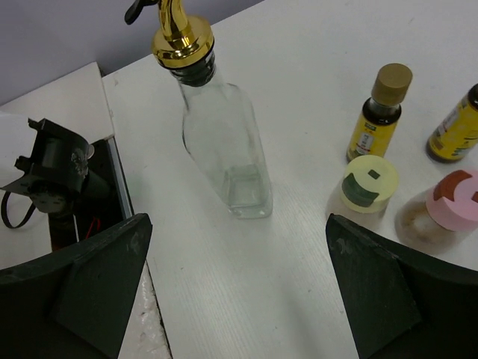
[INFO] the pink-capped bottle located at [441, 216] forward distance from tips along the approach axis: 6 centimetres
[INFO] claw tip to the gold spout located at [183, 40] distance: 9 centimetres
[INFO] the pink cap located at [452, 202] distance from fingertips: 20 centimetres
